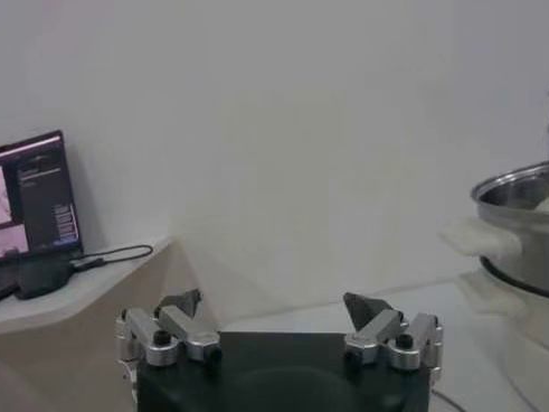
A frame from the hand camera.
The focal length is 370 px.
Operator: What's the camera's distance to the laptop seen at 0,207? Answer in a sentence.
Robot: I'd estimate 74.3 centimeters.
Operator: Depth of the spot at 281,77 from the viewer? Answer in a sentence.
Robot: The camera is 68.2 centimeters from the spot at 281,77.
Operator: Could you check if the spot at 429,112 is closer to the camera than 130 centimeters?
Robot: yes
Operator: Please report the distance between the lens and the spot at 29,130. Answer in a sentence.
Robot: It's 75.2 centimeters away.
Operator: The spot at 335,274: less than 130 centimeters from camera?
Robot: yes
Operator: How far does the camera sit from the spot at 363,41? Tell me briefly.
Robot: 65.8 centimeters.
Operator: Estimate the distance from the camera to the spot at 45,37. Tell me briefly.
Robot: Roughly 72.0 centimeters from the viewpoint.
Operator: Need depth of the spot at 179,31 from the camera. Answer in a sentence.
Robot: It's about 68.9 centimeters away.
